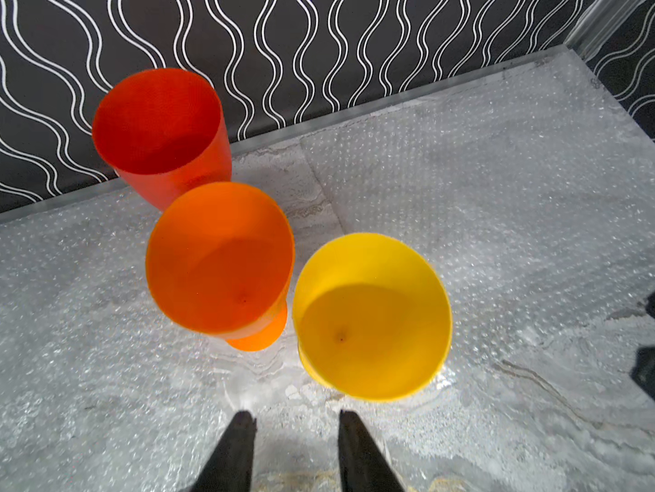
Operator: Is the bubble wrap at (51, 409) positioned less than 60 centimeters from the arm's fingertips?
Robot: yes
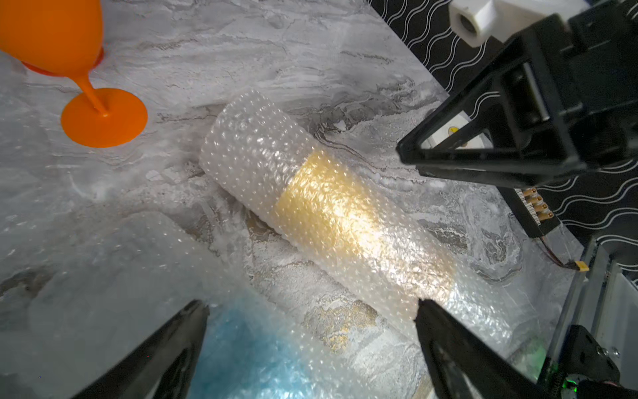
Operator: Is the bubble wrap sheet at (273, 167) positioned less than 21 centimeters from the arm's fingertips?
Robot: yes
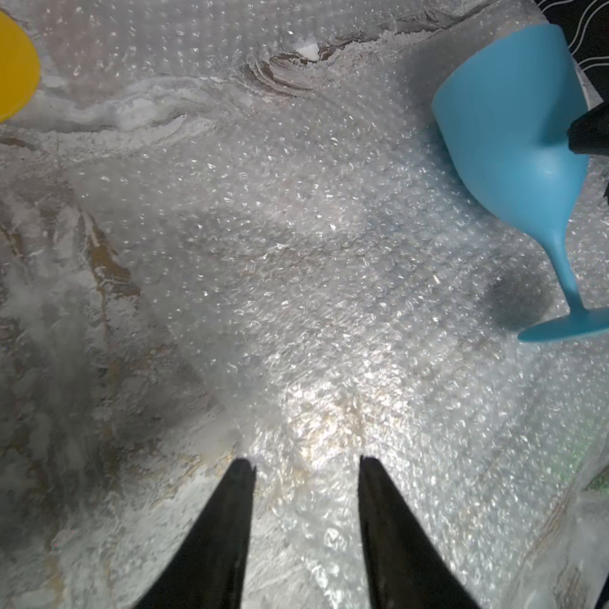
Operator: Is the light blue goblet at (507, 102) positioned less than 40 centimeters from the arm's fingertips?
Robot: yes
